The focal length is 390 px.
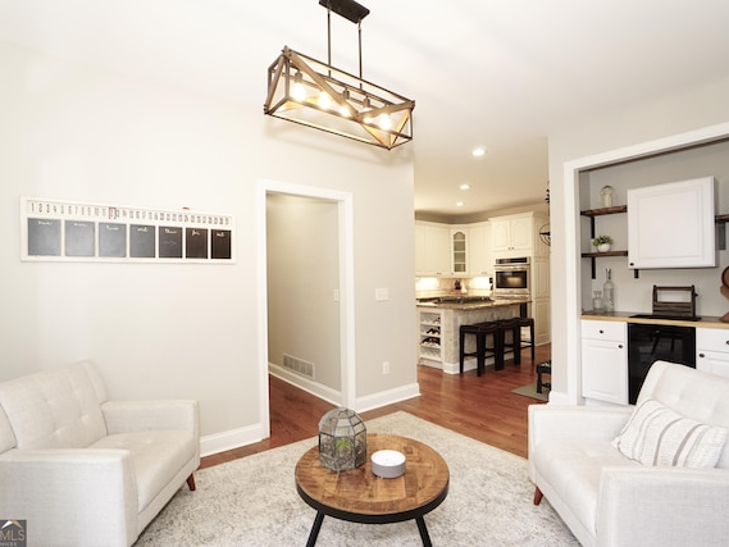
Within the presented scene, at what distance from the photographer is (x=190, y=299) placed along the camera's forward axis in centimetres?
281

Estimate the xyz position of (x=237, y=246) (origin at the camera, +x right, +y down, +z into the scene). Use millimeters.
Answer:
(-986, -208, 3019)

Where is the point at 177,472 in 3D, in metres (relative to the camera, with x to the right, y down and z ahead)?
(-0.99, 1.05, 2.06)

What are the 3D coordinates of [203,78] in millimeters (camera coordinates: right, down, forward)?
(-1123, -1353, 2697)

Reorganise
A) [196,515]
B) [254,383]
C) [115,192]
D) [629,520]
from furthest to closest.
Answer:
[254,383] > [115,192] > [196,515] > [629,520]

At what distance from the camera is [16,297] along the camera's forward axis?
2221 mm

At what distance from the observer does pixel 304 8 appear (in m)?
2.04

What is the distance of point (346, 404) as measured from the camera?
12.4 ft

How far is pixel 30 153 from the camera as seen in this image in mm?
2266

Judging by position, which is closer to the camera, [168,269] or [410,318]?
[168,269]

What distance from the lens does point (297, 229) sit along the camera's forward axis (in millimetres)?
4432

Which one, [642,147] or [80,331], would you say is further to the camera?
[642,147]

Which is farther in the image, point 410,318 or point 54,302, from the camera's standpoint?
point 410,318

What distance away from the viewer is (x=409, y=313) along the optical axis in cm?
419

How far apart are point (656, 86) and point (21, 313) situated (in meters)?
4.57

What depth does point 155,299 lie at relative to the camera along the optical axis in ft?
8.76

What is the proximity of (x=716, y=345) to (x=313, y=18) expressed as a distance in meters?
3.56

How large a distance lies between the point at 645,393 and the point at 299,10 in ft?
9.01

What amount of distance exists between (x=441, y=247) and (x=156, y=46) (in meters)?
6.65

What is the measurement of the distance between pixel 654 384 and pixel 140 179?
3.33 m

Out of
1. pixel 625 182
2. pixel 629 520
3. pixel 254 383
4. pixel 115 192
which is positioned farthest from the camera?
pixel 625 182

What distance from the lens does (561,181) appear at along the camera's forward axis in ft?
12.6

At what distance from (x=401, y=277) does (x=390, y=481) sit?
256 centimetres
